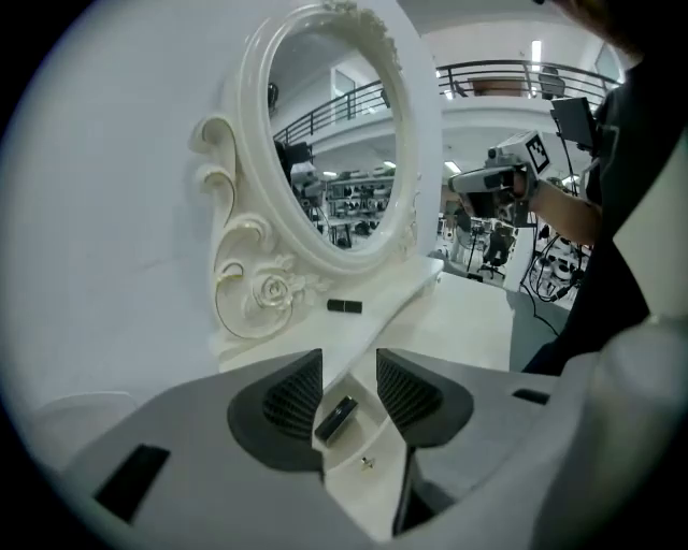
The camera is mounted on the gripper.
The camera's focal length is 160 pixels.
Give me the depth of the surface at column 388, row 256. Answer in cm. Close to 49.7 cm.
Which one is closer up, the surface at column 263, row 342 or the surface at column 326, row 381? the surface at column 326, row 381
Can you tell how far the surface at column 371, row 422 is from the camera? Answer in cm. That's 20.2 cm.
